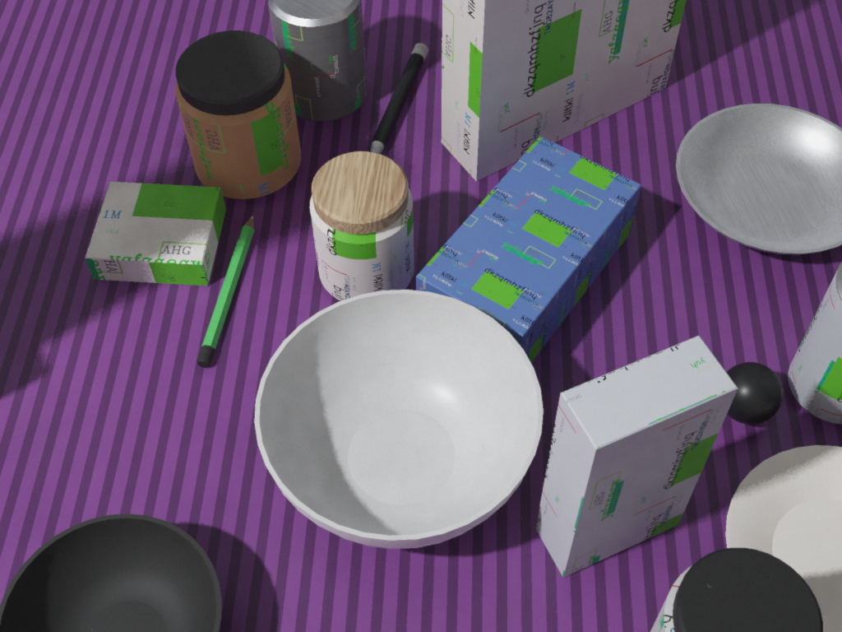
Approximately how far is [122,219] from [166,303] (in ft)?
0.246

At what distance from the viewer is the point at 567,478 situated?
0.617m

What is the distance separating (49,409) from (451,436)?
0.936ft

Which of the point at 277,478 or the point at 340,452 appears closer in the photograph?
the point at 277,478

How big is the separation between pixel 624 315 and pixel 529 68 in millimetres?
200

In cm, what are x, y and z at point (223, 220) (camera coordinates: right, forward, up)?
(-15.8, 87.1, 7.6)

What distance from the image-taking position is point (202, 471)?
2.443 ft

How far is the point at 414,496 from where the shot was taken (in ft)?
2.388

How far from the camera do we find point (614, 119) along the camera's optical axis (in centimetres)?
93.3

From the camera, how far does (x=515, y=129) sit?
872mm

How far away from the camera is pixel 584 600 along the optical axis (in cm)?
69.0

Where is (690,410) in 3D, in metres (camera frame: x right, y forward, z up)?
(0.141, 0.571, -0.049)

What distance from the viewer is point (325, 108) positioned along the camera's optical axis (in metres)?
0.917

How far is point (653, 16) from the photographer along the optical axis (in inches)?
34.13

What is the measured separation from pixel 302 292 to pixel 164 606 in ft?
0.845

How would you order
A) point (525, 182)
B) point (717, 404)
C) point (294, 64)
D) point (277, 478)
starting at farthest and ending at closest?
point (294, 64), point (525, 182), point (277, 478), point (717, 404)

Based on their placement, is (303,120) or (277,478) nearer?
(277,478)
